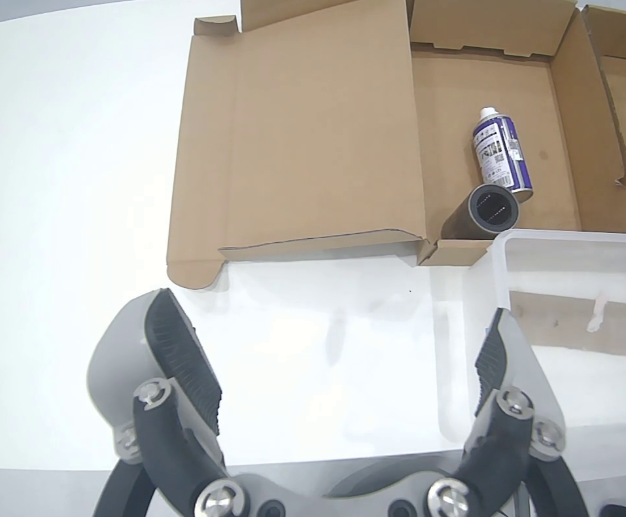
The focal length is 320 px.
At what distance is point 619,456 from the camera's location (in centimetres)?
22.6

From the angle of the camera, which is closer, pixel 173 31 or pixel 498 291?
pixel 498 291

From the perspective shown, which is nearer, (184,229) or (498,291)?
(498,291)

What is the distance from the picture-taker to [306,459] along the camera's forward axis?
0.291 metres

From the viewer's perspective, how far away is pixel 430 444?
0.289 meters

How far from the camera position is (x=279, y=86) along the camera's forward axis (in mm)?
382

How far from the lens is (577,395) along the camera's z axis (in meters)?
0.294

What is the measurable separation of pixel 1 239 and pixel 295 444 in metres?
0.411

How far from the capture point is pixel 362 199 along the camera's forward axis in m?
0.309

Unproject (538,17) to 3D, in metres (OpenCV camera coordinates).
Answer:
(0.276, -0.300, 0.374)

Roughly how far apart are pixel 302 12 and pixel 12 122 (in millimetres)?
395

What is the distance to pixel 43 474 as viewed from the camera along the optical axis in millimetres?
293

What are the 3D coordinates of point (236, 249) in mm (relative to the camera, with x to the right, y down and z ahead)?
(-72, -9, 303)

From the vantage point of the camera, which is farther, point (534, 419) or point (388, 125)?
point (388, 125)

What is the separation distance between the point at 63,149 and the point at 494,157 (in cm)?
50.6

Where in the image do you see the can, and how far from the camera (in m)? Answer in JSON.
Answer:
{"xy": [500, 150], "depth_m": 0.331}

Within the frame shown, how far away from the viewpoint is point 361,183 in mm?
315

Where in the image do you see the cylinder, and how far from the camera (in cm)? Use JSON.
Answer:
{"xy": [486, 209], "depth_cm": 30.2}

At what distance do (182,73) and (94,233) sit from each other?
230 mm
